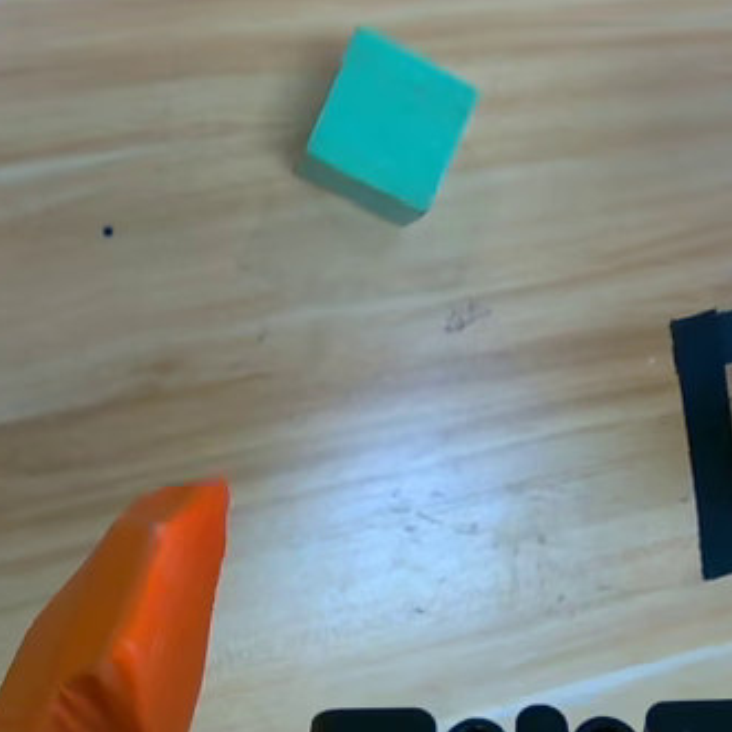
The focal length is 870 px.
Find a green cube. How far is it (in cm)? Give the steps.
Position in the image: (392, 122)
Endpoints: (326, 99), (452, 159)
Span in pixels = √((452 - 326)² + (159 - 99)²) = 140 px
Actual span ≈ 4.0 cm
Distance from the camera = focal length · actual span / span in pixels = 870 · 4.0 / 140 = 24.9 cm
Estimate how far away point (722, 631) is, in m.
0.348
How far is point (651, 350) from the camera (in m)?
0.324
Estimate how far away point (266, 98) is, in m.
0.283
